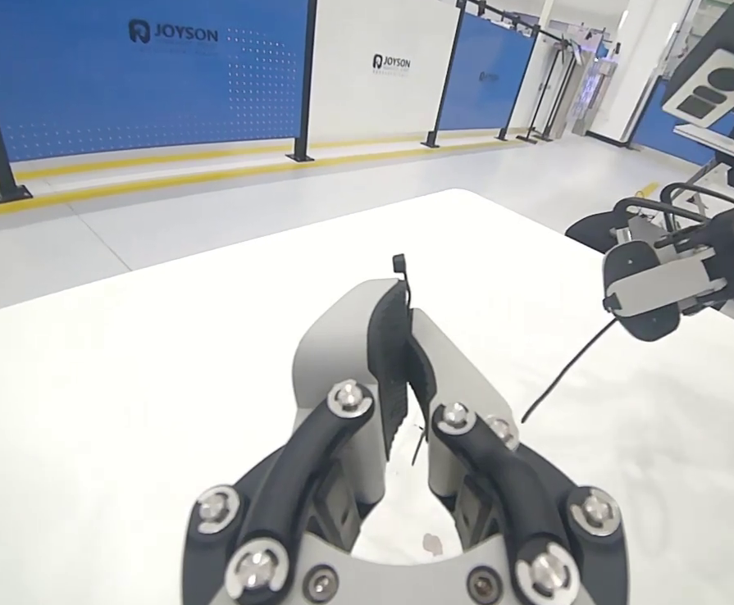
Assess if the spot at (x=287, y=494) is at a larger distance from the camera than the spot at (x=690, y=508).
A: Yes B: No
B

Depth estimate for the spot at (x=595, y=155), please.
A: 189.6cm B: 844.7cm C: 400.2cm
C

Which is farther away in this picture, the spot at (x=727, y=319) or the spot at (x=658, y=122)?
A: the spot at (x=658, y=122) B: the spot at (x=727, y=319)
A

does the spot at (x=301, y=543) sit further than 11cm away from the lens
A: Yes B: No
B

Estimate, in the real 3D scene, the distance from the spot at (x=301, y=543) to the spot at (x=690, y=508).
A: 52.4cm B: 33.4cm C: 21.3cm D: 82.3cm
B

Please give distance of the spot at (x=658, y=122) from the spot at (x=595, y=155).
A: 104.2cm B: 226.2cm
A

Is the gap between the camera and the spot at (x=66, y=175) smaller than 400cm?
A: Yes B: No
A

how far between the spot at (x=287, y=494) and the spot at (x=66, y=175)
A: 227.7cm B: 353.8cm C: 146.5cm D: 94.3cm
A

